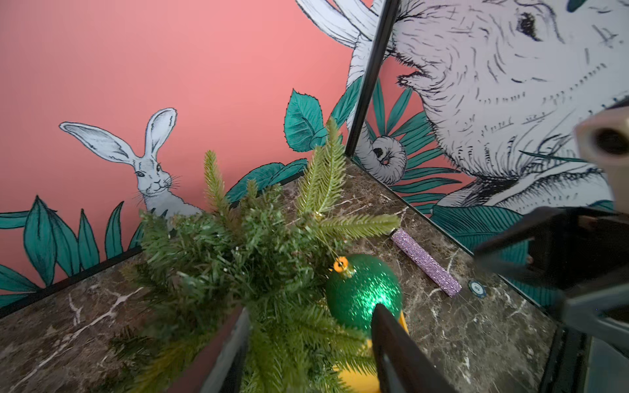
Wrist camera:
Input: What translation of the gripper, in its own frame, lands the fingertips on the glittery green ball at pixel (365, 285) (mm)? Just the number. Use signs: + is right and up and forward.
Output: [40, -39, 49]
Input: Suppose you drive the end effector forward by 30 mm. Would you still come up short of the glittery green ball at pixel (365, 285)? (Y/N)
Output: Y
